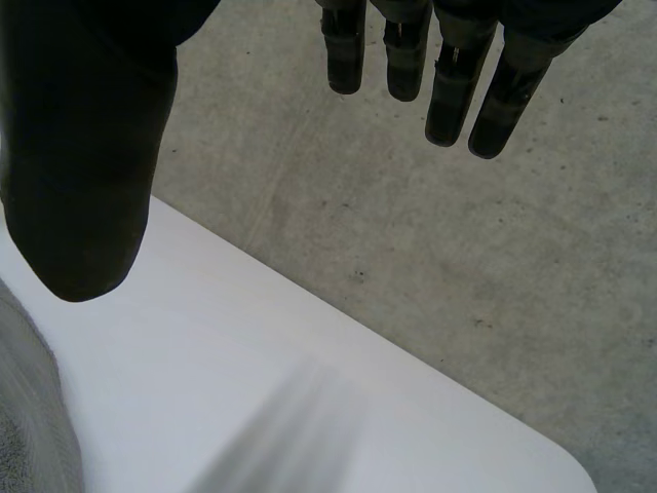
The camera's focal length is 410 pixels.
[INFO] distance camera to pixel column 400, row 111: 624 mm
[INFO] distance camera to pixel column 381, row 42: 617 mm
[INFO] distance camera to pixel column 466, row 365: 656 mm
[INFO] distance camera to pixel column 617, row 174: 548 mm
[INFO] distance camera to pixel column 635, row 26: 516 mm
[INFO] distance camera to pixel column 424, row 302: 661 mm
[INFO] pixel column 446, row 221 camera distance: 629 mm
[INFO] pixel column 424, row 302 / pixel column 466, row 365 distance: 123 mm
